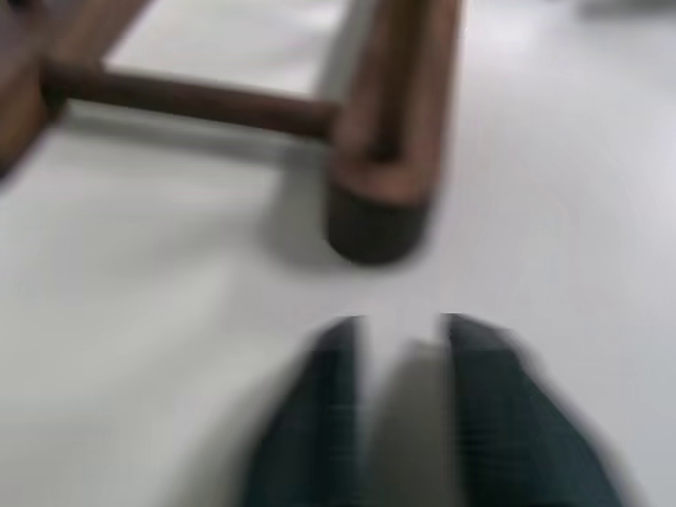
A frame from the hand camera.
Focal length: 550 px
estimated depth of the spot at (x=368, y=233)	10.7 cm
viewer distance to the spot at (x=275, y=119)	12.8 cm
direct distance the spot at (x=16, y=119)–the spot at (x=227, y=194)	5.0 cm
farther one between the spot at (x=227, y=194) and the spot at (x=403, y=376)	The spot at (x=227, y=194)
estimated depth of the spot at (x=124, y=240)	11.5 cm
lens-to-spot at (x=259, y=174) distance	12.8 cm
